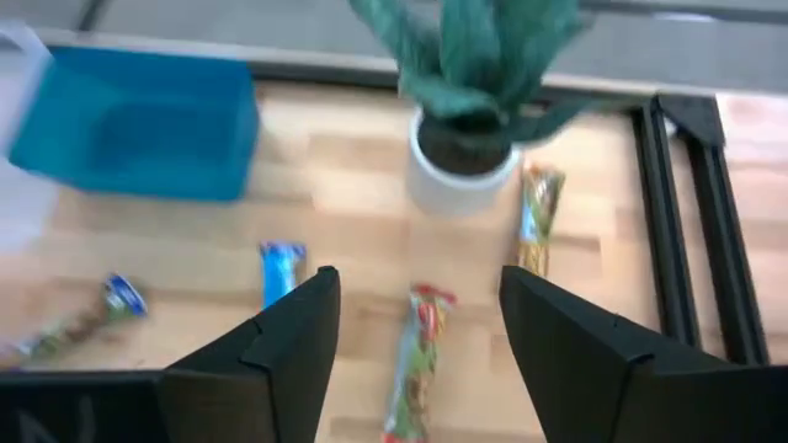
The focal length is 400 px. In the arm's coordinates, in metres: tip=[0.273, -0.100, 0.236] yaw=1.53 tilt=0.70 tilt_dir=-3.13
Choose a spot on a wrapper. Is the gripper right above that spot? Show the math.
Wrapper: at (434, 302)
Spot straight below the gripper: (414, 337)
Error right in the picture ≈ 0.017 m
Error up in the picture ≈ 0.029 m
Picture right, in the arm's axes = (cos(yaw), sin(yaw)) = (cos(1.53), sin(1.53)) = (0.041, 0.999)
Picture up, in the arm's axes = (-sin(yaw), cos(yaw)) = (-0.999, 0.041)
Move = error right × picture right + error up × picture up = 0.017 × (0.041, 0.999) + 0.029 × (-0.999, 0.041) = (-0.028, 0.018) m
Target = tip + move = (0.273, -0.100) + (-0.028, 0.018) = (0.245, -0.082) m
Length of the move = √((-0.028)² + 0.018²) = 0.033 m
Lined up (within 0.02 m)? 0.033 ≥ 0.02, so no
